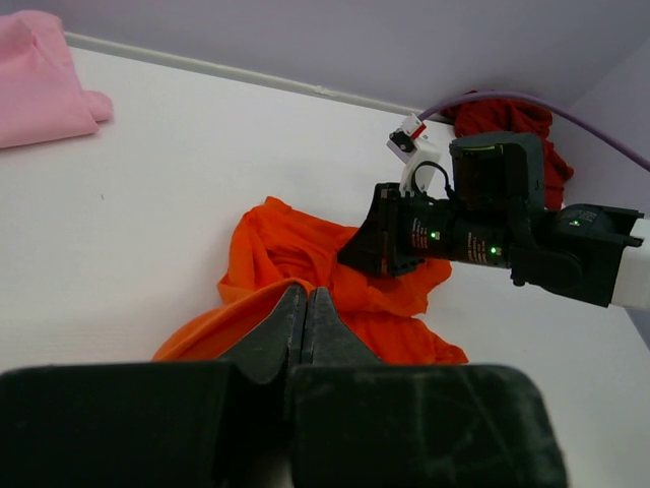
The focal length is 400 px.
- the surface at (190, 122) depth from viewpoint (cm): 52.8
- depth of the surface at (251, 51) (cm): 61.4
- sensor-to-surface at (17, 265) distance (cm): 35.7
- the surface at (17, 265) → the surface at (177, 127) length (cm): 25.0
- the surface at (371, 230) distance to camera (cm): 41.9
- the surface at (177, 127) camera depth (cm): 51.5
